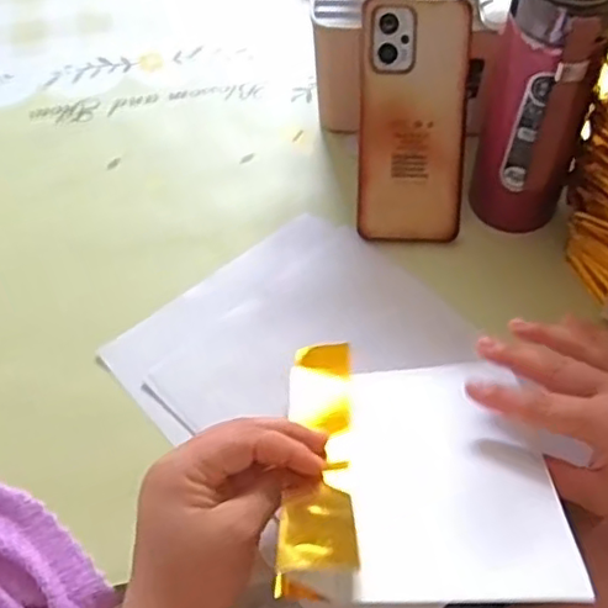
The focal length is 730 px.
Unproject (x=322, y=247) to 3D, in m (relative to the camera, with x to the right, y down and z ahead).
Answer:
(0.015, -0.041, 0.547)

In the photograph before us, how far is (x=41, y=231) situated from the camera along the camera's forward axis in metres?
0.576

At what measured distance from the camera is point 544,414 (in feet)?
1.270

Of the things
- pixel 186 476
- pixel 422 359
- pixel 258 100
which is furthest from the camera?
pixel 258 100

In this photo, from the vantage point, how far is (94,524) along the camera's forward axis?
0.444 meters

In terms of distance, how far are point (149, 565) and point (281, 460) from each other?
8.3cm

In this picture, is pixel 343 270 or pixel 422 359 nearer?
pixel 422 359

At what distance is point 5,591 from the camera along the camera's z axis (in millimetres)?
421

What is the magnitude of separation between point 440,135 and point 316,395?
0.216 m

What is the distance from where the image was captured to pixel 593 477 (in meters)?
0.385

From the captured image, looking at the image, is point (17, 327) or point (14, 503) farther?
point (17, 327)

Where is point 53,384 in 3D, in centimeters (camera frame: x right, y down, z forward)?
(-16.6, 5.5, 50.2)

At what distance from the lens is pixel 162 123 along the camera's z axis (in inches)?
24.97

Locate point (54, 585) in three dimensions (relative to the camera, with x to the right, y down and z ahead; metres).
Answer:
(-0.142, 0.161, 0.420)

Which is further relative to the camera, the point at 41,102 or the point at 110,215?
the point at 41,102

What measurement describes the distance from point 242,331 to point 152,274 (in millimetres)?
86

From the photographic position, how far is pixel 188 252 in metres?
0.562

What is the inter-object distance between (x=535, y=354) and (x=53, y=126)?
0.442 metres

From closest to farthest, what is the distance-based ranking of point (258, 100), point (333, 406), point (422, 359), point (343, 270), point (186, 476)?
1. point (186, 476)
2. point (333, 406)
3. point (422, 359)
4. point (343, 270)
5. point (258, 100)

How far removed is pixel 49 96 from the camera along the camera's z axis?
66.1 centimetres

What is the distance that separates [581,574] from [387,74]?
1.176ft

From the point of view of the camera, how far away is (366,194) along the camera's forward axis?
0.546m

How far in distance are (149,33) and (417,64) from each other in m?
0.297
